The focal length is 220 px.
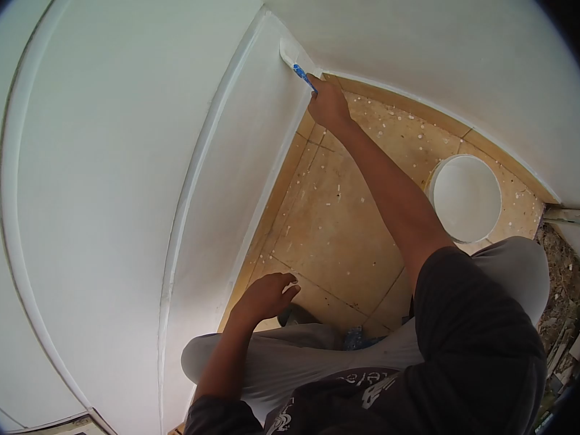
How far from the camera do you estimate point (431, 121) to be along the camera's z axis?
20.23 inches

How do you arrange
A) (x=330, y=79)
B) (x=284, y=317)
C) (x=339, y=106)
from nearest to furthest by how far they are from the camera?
1. (x=339, y=106)
2. (x=330, y=79)
3. (x=284, y=317)

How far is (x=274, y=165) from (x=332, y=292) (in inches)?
16.92

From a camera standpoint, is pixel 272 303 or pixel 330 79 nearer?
pixel 272 303

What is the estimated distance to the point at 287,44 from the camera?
1.293 feet

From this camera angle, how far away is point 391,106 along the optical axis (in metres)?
0.561

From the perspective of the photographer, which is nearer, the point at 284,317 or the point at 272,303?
the point at 272,303

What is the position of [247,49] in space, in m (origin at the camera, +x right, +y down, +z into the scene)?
(-0.074, -0.327, 0.336)

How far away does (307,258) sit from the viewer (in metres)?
0.709

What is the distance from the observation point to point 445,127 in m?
0.495

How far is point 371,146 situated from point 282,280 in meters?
0.291

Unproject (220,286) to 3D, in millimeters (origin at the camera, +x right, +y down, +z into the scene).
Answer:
(-225, 227, 680)

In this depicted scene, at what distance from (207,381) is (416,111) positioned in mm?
842

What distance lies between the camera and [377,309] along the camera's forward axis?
0.620 meters

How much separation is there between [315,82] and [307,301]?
0.635 meters

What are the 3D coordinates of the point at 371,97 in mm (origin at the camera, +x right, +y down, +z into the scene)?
(257, -365, 582)

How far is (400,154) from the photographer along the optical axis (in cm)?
56.6

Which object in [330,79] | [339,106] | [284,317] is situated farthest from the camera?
[284,317]

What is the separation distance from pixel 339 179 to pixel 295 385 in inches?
21.43

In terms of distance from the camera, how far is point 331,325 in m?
0.671

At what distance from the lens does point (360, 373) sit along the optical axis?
0.279m

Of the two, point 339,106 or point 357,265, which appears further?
point 357,265

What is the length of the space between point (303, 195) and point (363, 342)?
19.37 inches
